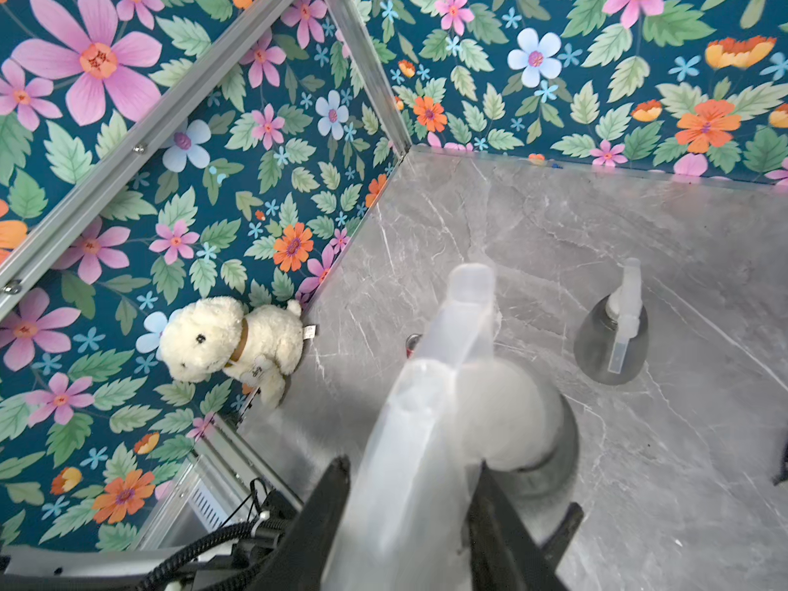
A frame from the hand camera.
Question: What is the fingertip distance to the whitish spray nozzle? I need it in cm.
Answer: 30.6cm

